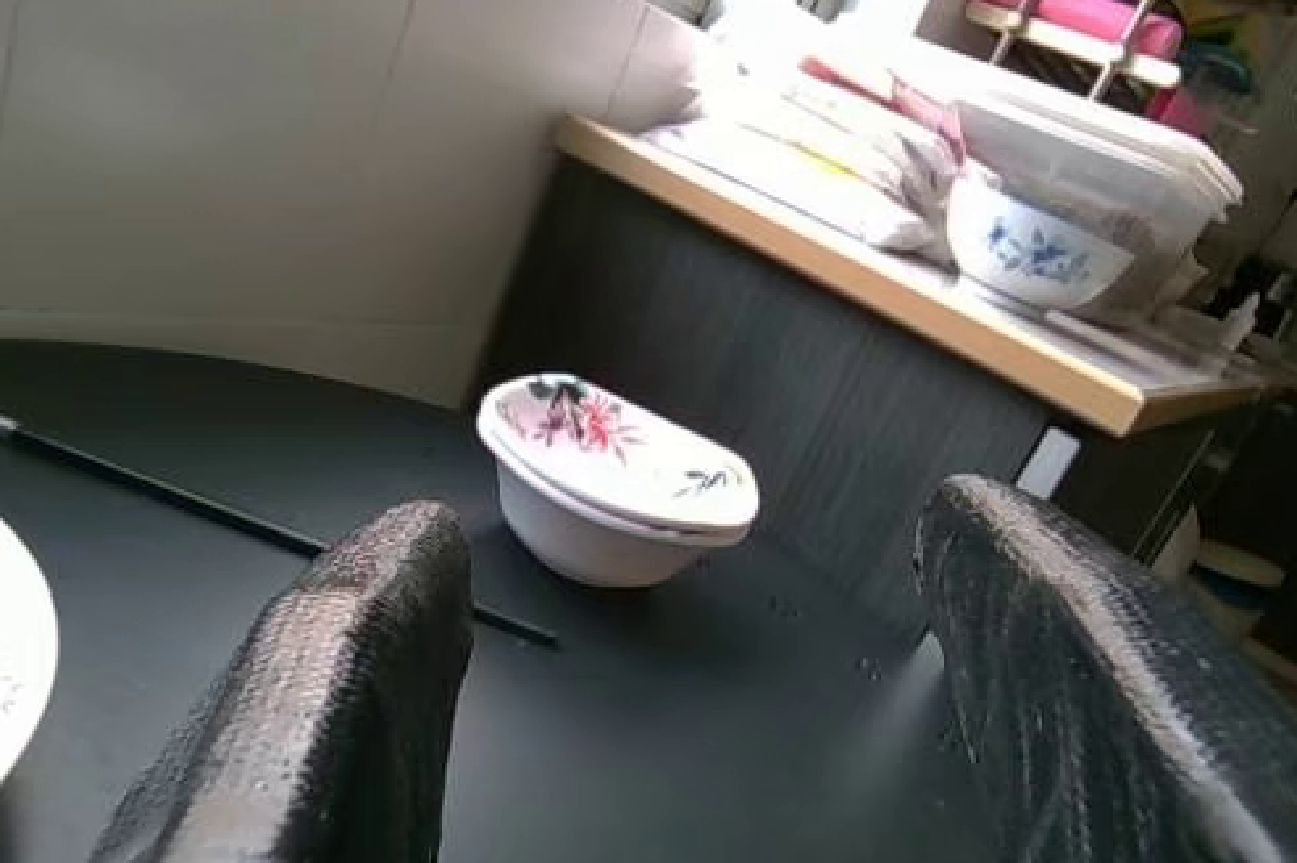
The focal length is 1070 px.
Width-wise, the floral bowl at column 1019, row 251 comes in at 5.2 cm.
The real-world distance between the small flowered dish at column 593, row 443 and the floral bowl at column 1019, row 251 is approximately 28.7 cm.
